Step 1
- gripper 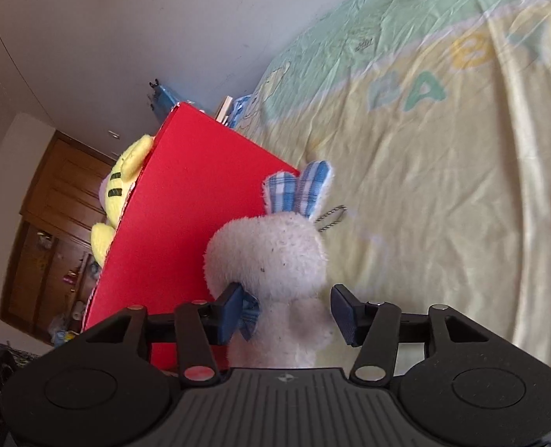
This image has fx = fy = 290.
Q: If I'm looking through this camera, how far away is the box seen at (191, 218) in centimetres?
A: Around 20.0 cm.
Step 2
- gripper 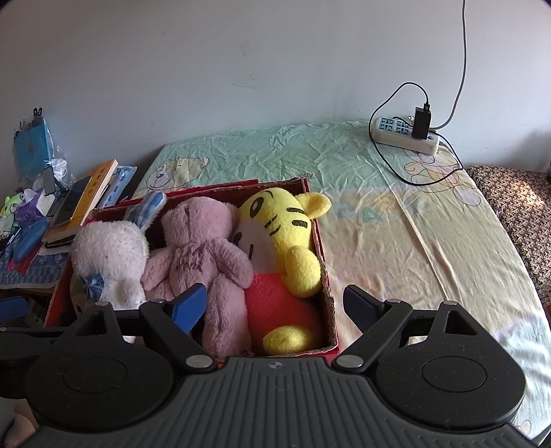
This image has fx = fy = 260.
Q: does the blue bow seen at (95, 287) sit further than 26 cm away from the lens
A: No
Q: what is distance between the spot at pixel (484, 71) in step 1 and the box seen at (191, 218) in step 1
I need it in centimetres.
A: The distance is about 21.9 cm.
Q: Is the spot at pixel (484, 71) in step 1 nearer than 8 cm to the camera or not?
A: No
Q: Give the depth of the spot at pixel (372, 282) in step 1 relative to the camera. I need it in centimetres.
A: The camera is 15.0 cm from the spot at pixel (372, 282) in step 1.
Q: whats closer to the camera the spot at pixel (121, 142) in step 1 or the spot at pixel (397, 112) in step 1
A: I'd say the spot at pixel (397, 112) in step 1.
